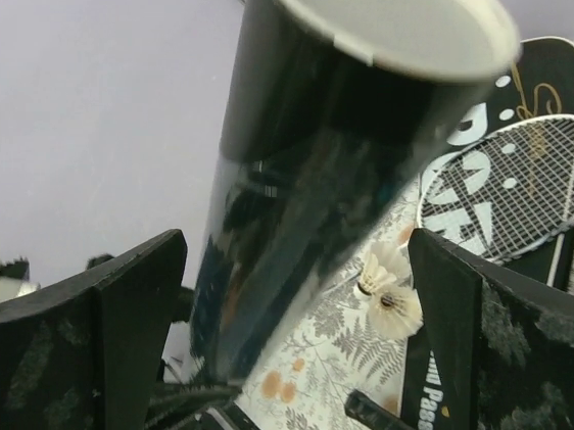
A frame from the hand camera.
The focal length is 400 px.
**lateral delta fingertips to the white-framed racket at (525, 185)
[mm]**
right by 281 mm

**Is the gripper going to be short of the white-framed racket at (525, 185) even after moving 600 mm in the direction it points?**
no

